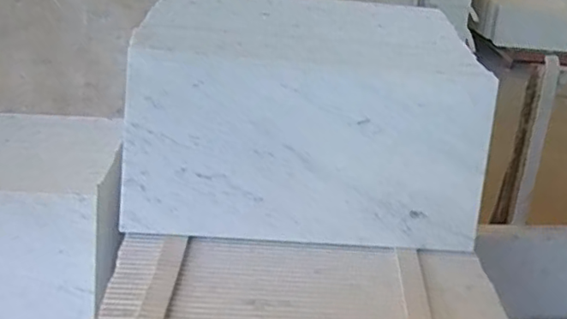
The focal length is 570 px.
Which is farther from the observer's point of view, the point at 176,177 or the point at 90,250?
the point at 90,250

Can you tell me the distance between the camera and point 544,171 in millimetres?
2079

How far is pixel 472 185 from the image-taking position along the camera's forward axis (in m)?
0.973

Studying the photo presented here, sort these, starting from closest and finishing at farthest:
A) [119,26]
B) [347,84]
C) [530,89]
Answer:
[347,84] → [119,26] → [530,89]

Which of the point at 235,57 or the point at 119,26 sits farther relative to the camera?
the point at 119,26

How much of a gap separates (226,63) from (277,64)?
0.086 metres

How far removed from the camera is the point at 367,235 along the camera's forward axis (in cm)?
99.1

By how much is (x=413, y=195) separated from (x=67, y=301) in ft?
2.267

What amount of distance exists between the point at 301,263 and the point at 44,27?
728 millimetres

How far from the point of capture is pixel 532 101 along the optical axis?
1.521 metres

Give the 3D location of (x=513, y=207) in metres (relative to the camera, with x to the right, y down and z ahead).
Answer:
(0.649, 0.133, 1.616)

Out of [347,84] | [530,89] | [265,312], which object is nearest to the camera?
[265,312]

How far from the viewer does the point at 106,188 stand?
1.082 m

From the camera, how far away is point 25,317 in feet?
3.744

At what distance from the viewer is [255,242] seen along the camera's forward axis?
97.4cm

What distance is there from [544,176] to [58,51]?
1.704m

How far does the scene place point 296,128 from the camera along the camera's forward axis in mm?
934

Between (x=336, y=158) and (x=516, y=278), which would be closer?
(x=336, y=158)

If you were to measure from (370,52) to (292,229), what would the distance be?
339 millimetres

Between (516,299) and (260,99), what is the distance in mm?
1104

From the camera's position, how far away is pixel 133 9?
47.97 inches

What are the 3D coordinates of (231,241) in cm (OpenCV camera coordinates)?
(-8.6, 13.6, 97.3)

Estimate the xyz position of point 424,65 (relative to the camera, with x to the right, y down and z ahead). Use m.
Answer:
(0.242, -0.161, 0.970)
